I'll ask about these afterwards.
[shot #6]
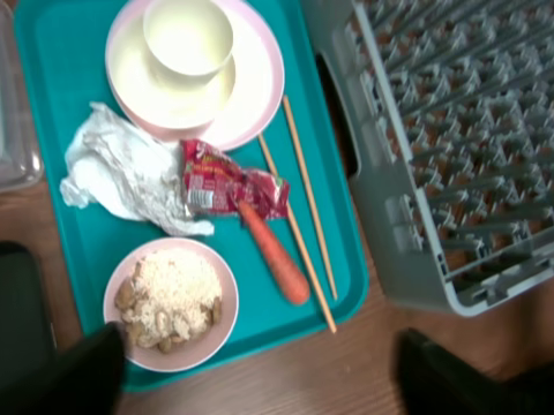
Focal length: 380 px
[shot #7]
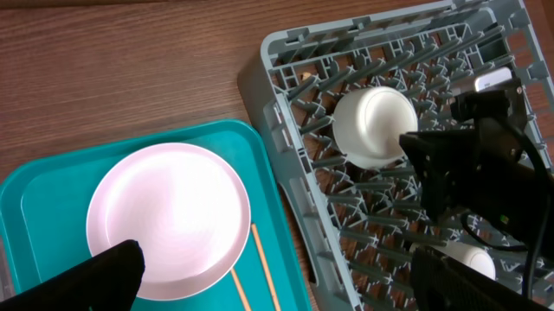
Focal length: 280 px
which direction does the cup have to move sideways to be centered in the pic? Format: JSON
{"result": "left"}
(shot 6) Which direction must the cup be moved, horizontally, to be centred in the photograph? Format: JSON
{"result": "right"}
